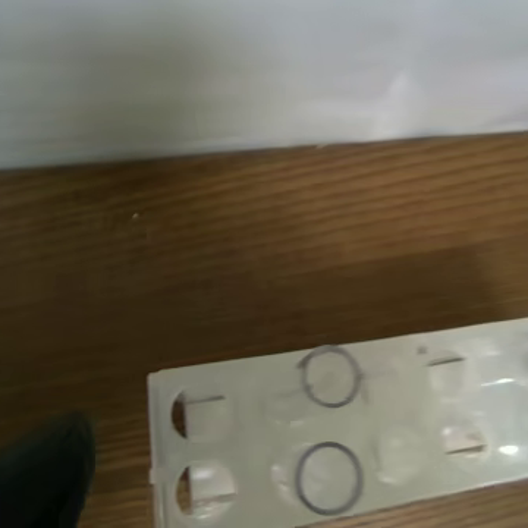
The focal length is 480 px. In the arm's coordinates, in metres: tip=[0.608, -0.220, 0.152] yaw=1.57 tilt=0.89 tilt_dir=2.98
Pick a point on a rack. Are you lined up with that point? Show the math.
Rack: pixel (404, 427)
Where the gripper would land if lowered vertically: (293, 450)
Offset right in the picture ≈ 0.039 m
Offset up in the picture ≈ 0.009 m
Picture right, in the arm's axes = (cos(yaw), sin(yaw)) = (cos(1.57), sin(1.57)) = (0.001, 1.000)
Picture up, in the arm's axes = (-sin(yaw), cos(yaw)) = (-1.000, 0.001)
Move = offset right * picture right + offset up * picture up = 0.039 * (0.001, 1.000) + 0.009 * (-1.000, 0.001) = (-0.009, 0.039) m
Target = tip + move = (0.608, -0.220) + (-0.009, 0.039) = (0.599, -0.181) m
Distance to move = sqrt((-0.009)^2 + 0.039^2) = 0.040 m
Lined up (within 0.02 m)? 0.040 >= 0.02, so no
